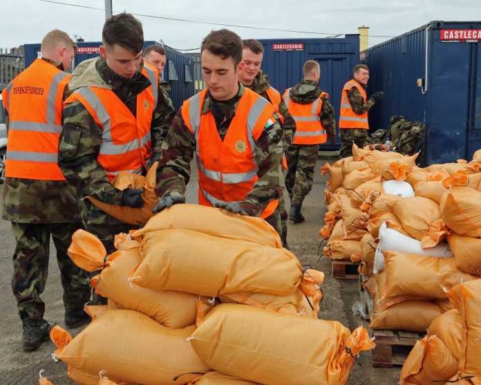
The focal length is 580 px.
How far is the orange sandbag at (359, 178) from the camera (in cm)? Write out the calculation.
Edge pixels: (342, 186), (371, 170)
Physical span ≈ 33.9 cm
Span in pixels = sqrt((371 - 342)^2 + (186 - 170)^2) = 33 px
Distance = focal length * physical span / span in pixels = 580 * 33.9 / 33 = 595.8 cm
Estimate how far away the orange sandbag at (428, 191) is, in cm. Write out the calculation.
Edge pixels: (414, 189), (445, 189)
Physical span ≈ 21.9 cm
Span in pixels = 445 - 414 = 31 px
Distance = focal length * physical span / span in pixels = 580 * 21.9 / 31 = 409.7 cm
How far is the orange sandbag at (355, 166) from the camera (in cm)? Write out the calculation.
Edge pixels: (343, 172), (367, 164)
Physical span ≈ 29.2 cm
Span in pixels = sqrt((367 - 343)^2 + (172 - 164)^2) = 25 px
Distance = focal length * physical span / span in pixels = 580 * 29.2 / 25 = 677.4 cm
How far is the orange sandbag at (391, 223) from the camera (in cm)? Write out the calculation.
Edge pixels: (367, 229), (400, 223)
Physical span ≈ 23.8 cm
Span in pixels = sqrt((400 - 367)^2 + (229 - 223)^2) = 34 px
Distance = focal length * physical span / span in pixels = 580 * 23.8 / 34 = 406.0 cm
